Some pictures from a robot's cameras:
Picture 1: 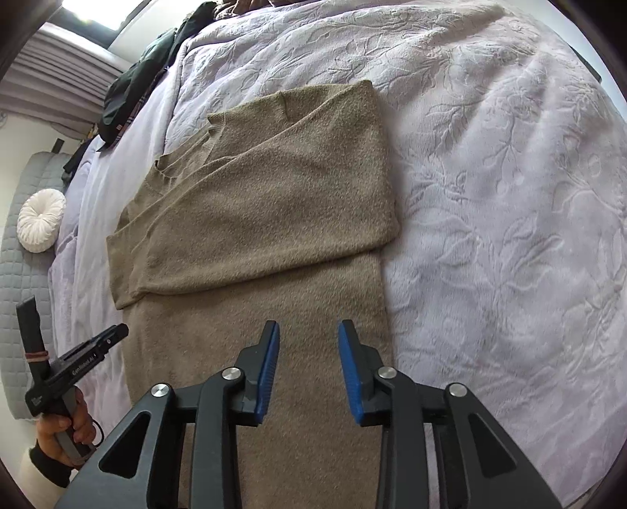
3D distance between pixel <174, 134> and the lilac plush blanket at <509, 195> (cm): 40
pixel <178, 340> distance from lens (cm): 21
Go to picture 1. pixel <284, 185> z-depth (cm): 18
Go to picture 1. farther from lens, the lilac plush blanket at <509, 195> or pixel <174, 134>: pixel <174, 134>
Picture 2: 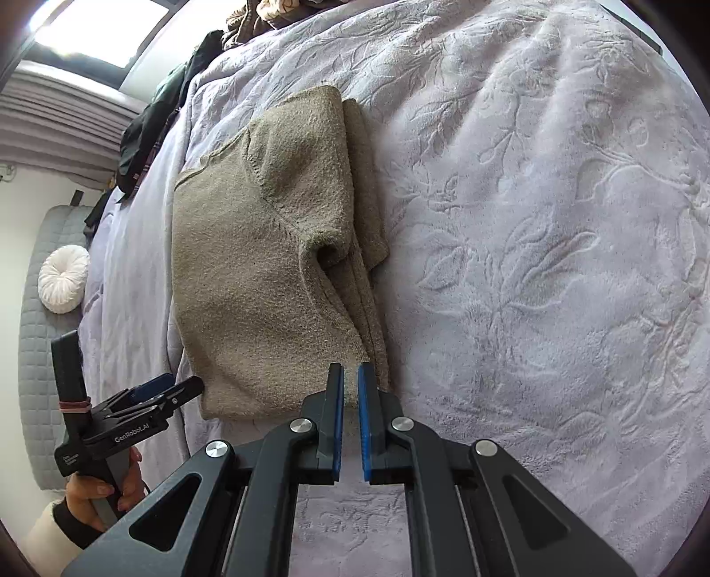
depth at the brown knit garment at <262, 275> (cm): 17
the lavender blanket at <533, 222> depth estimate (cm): 11
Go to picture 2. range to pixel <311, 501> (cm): 16
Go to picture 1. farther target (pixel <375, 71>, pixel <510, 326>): pixel <375, 71>
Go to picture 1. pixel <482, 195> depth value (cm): 13
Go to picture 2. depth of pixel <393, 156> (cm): 17
